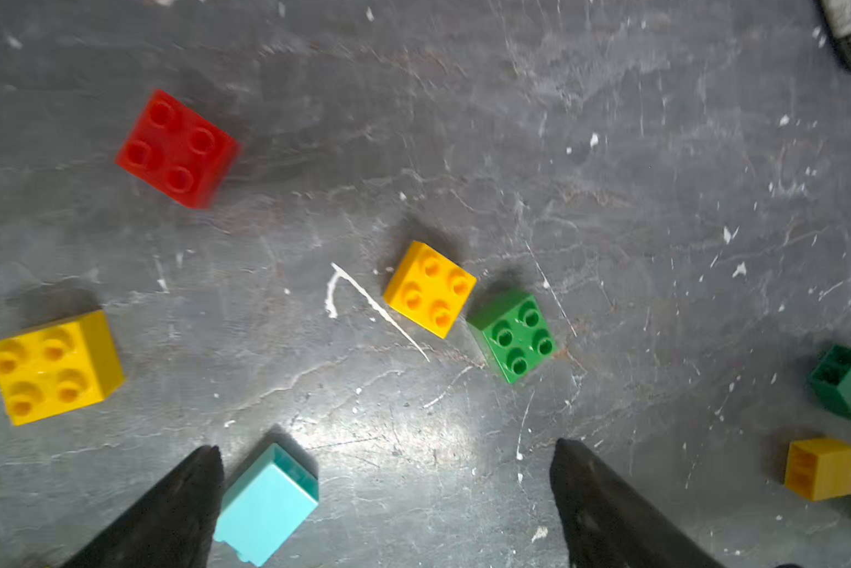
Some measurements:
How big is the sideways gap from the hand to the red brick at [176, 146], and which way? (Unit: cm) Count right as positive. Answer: -8.2
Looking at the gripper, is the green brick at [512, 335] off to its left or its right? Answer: right
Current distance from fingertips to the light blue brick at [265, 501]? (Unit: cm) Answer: 10.7
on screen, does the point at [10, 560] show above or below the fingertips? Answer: below
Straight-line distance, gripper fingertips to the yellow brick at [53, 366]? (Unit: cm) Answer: 13.8
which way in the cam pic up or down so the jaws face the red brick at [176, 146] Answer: up
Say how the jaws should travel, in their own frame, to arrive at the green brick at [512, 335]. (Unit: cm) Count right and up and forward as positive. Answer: (6.0, -2.3, 8.2)
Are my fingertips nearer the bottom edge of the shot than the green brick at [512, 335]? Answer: yes
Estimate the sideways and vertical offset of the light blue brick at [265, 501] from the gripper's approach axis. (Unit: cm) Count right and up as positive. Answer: (-5.7, -8.1)
